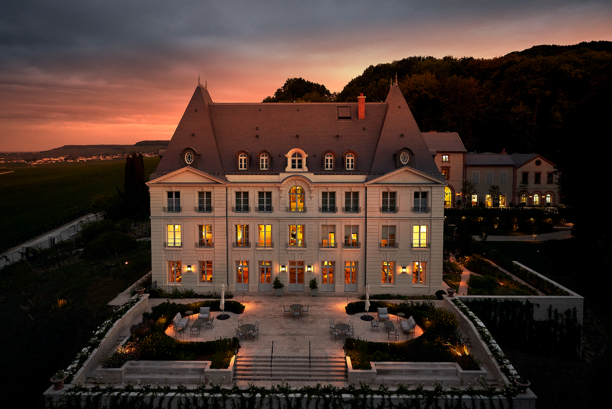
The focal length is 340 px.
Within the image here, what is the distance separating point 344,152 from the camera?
3173 centimetres

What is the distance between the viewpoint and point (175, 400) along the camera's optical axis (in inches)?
689

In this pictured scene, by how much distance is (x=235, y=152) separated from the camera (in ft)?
108

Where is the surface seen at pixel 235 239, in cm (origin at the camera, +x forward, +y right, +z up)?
(3111, -644, -323)

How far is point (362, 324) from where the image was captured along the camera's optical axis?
2511 cm

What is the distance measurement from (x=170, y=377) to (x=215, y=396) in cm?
348

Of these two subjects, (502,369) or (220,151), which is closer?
(502,369)

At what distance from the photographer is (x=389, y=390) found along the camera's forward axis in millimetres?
18125

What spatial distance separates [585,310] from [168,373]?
1293 inches

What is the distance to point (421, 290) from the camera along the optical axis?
30.6 metres

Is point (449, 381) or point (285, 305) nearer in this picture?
point (449, 381)

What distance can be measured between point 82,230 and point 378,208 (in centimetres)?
4245

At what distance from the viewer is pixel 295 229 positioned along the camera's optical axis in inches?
1225

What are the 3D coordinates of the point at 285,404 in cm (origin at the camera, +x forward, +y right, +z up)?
(1744, -107, -1020)

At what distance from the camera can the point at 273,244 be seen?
1219 inches

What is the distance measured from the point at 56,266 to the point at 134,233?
14.8 meters

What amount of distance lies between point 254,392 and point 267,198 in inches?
670

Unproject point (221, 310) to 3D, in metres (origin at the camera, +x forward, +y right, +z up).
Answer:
(27.03, -6.69, -8.36)

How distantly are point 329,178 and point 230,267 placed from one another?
12083 millimetres

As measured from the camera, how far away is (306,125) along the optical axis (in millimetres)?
34469

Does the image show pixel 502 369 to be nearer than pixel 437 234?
Yes
